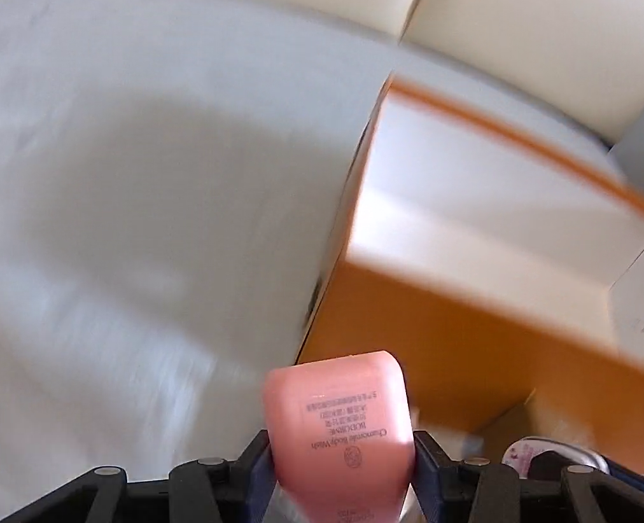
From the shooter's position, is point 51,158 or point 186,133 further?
point 186,133

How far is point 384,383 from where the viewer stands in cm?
12.5

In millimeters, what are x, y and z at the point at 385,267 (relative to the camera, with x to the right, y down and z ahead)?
(28, 2, 209)

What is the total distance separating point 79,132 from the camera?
0.390m

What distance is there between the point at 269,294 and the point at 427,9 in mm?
575

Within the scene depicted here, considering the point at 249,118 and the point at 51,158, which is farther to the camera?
the point at 249,118

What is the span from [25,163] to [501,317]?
1.267 ft

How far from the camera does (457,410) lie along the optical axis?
269 millimetres

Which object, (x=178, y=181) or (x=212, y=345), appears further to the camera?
(x=178, y=181)

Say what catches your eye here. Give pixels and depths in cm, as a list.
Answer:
- pink body wash tube (340,432): 11.9 cm
- grey bedsheet (28,191): 32.9 cm

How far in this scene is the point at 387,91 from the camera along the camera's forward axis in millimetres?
329

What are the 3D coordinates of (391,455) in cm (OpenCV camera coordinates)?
(1.8, 5.2, 11.9)

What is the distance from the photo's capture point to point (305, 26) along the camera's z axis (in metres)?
0.675

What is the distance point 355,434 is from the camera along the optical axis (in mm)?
119

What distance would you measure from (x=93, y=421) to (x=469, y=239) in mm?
328

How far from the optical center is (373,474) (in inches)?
4.63

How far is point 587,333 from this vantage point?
383 mm

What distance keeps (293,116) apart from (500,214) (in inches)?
9.22
